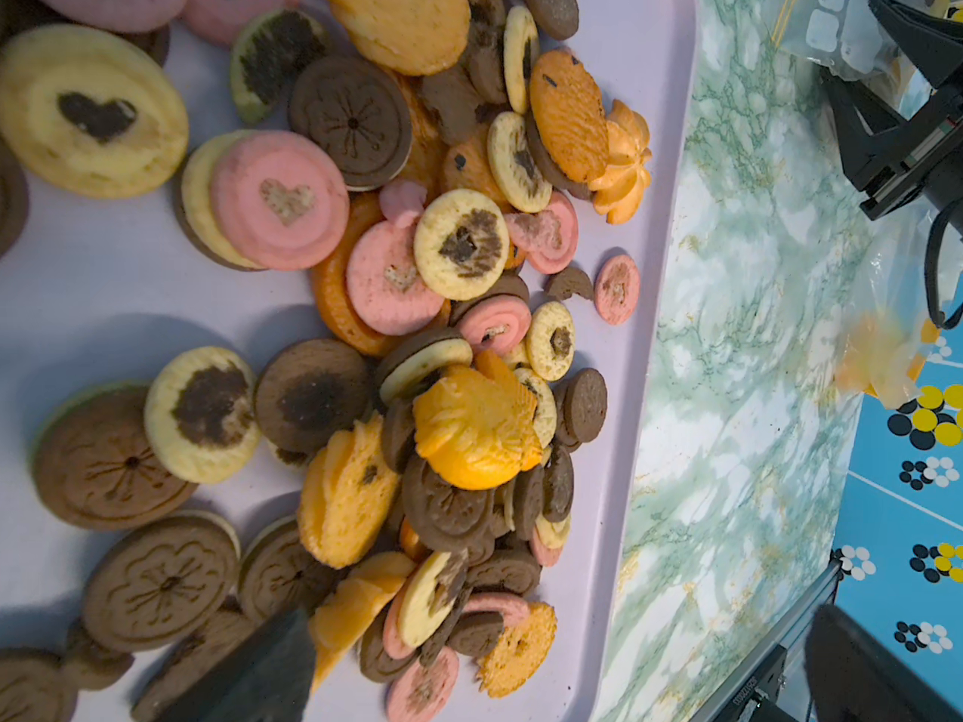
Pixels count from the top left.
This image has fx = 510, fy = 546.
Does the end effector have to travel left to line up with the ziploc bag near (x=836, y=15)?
Nope.

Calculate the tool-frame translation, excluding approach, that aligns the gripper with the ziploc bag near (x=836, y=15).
18.5cm to the right / 11.8cm up.

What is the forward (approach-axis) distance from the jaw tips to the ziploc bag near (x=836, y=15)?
31.8cm.

